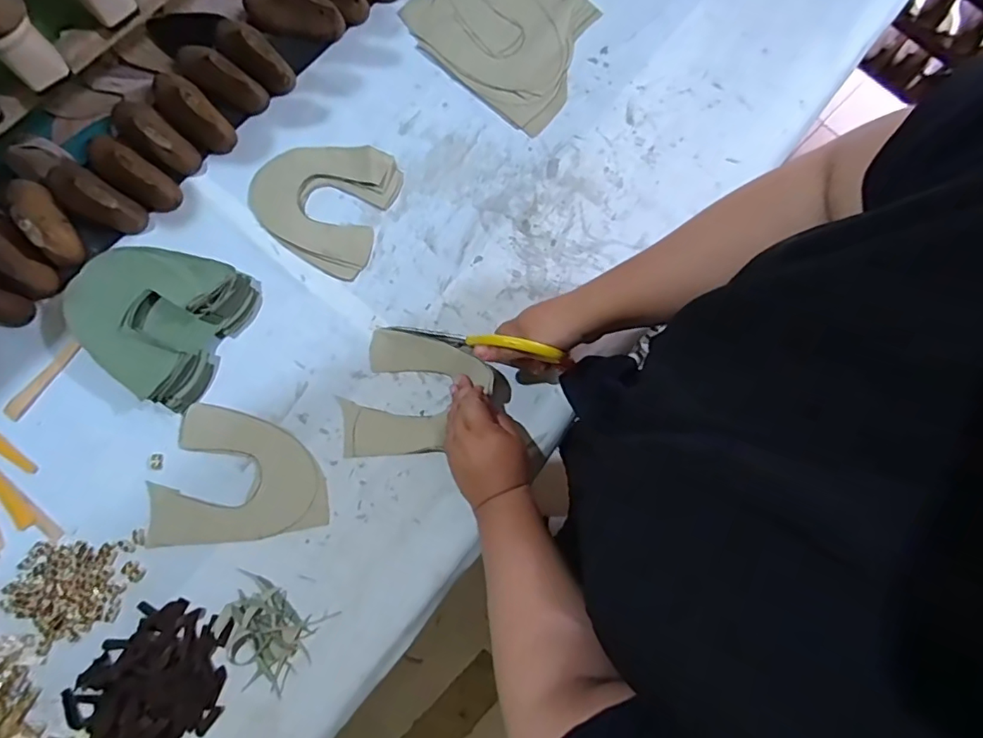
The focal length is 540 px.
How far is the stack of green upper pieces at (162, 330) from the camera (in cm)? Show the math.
Opposite edges: (69, 282), (213, 376)
Actual span ≈ 19.8 cm
Apparent span = √((213 − 69)² + (376 − 282)²) = 172 px
Distance from the camera = focal length × actual span ÷ apparent span = 540 × 19.8 ÷ 172 = 62.2 cm
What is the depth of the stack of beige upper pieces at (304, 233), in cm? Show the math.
Opposite edges: (251, 181), (374, 243)
Actual span ≈ 17.2 cm
Apparent span = √((374 − 251)² + (243 − 181)²) = 138 px
Distance from the camera = focal length × actual span ÷ apparent span = 540 × 17.2 ÷ 138 = 67.3 cm
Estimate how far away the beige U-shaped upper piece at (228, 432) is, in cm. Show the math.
Opposite edges: (147, 484), (326, 484)
Actual span ≈ 20.1 cm
Apparent span = 326 − 147 = 179 px
Distance from the camera = focal length × actual span ÷ apparent span = 540 × 20.1 ÷ 179 = 60.6 cm
